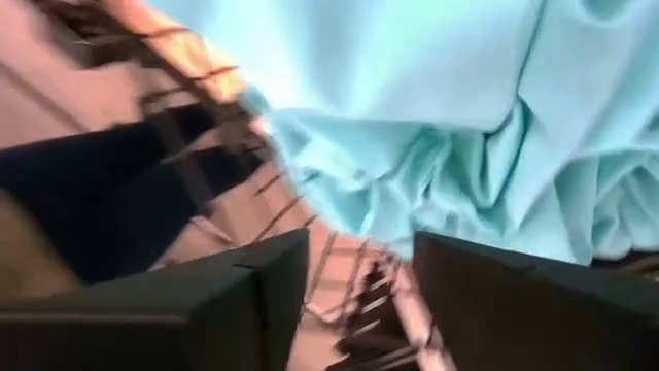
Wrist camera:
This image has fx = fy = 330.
Seen from the camera, which is farther off, point column 287, row 284 or point column 56, row 88?
(A) point column 287, row 284
(B) point column 56, row 88

(B) point column 56, row 88

Seen from the camera, which is farther off, point column 93, row 344 or point column 43, row 131?
(A) point column 93, row 344
(B) point column 43, row 131

(B) point column 43, row 131

Seen from the camera, which is farther off, point column 45, row 136 or point column 181, row 333?
(A) point column 181, row 333
(B) point column 45, row 136

(B) point column 45, row 136

Is point column 28, row 39 nearer than 0.9 m to the camera or not?
(A) Yes
(B) No

(B) No

Now find how far point column 56, row 88 is from point column 45, row 136.
(A) 1.73 m
(B) 0.92 m
(C) 0.49 m
(D) 3.26 m

(C) 0.49 m

